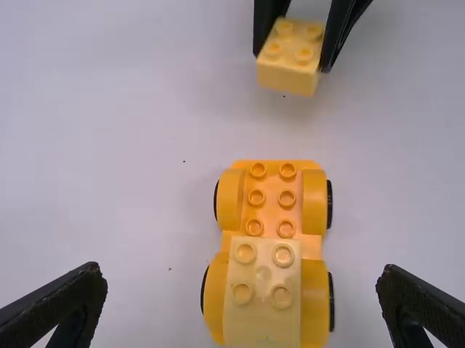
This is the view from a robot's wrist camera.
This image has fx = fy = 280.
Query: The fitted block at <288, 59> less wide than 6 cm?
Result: Yes
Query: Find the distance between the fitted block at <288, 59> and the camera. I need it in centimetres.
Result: 14.5 cm
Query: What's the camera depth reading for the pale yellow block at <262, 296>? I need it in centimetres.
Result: 11.5 cm
